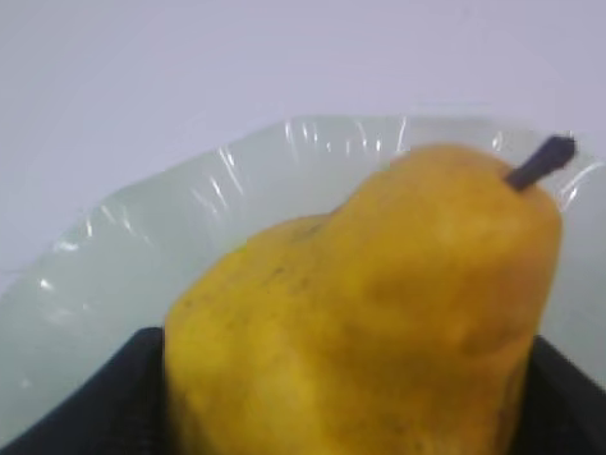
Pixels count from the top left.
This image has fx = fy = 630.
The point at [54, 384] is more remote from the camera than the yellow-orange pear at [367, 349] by 0.095 metres.
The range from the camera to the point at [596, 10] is 0.371 metres.
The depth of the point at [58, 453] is 0.079 metres.
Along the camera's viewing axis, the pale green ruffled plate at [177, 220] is 0.215 metres out.
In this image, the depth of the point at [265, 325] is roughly 0.096 metres.
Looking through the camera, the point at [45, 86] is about 0.393 metres away.
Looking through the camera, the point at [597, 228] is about 0.195 metres away.
